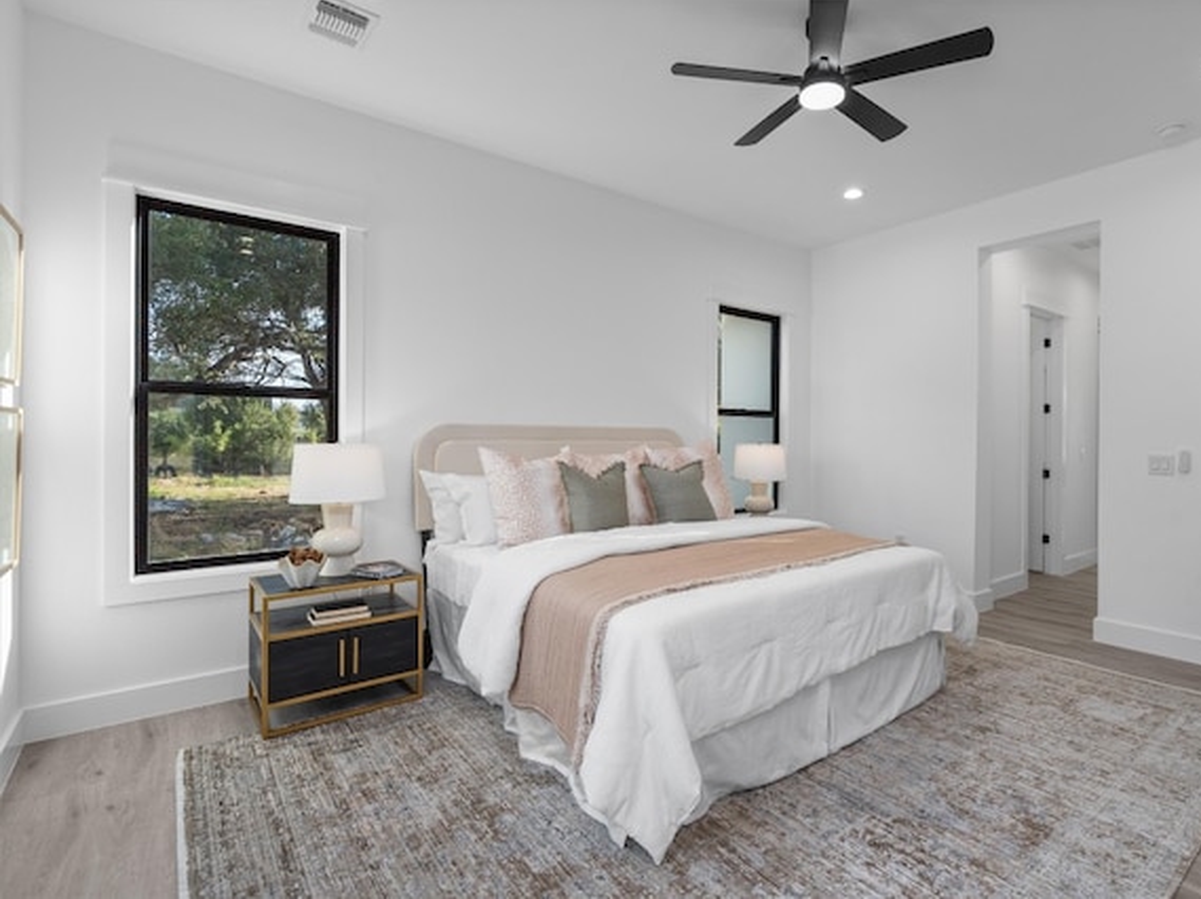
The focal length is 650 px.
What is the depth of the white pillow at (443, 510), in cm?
340.4
